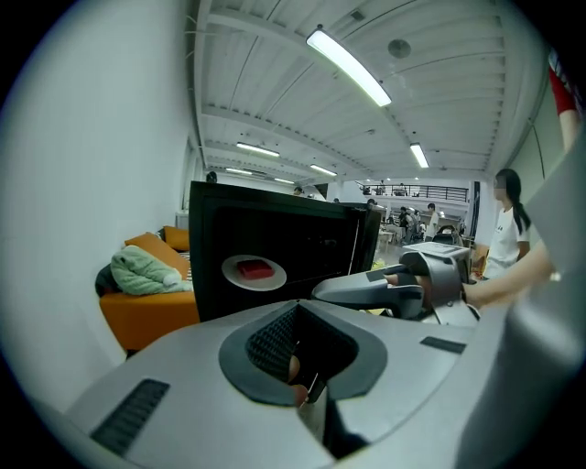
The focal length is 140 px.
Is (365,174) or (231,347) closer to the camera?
(231,347)

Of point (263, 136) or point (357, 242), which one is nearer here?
point (357, 242)

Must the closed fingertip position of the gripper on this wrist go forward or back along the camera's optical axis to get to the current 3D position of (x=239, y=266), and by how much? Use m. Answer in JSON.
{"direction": "forward", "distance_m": 0.159}

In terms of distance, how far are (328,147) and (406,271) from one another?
13.651ft

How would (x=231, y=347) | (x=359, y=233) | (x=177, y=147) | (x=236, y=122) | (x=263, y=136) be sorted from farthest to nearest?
(x=263, y=136), (x=236, y=122), (x=177, y=147), (x=359, y=233), (x=231, y=347)

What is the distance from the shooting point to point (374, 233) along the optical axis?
0.328 m

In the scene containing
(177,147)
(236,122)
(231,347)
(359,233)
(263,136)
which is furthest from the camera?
(263,136)

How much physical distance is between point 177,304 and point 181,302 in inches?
1.04

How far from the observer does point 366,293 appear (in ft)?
0.374

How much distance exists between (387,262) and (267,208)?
3.957 meters

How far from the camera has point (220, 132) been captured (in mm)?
2863

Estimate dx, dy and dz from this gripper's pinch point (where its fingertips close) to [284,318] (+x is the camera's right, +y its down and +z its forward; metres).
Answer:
(-0.015, 0.004, -0.025)

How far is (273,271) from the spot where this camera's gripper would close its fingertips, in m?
0.184

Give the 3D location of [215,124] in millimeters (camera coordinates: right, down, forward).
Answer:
(-1850, -2540, 2460)

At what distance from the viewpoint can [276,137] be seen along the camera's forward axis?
3.170 m

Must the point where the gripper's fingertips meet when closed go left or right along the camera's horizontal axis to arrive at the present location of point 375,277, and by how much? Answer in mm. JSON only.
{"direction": "right", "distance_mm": 72}

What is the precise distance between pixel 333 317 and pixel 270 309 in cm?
4.3

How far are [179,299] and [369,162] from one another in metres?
5.132

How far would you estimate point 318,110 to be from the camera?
6.576 ft

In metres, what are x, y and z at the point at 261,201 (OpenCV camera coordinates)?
(-0.055, -0.052, 0.218)

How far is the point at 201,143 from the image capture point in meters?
3.007

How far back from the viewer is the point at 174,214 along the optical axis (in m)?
2.009

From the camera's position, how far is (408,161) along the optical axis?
9.831 ft

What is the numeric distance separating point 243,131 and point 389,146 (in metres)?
3.591

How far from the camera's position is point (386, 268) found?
12.9 centimetres

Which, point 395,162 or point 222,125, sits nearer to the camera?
point 222,125

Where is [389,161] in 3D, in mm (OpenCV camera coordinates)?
(2808, -2141, 3402)
